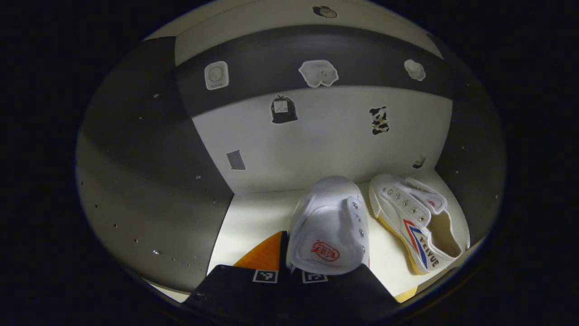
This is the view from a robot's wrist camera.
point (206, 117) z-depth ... 179 mm
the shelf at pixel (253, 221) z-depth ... 226 mm
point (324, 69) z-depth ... 128 mm
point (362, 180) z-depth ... 238 mm
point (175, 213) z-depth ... 133 mm
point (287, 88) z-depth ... 150 mm
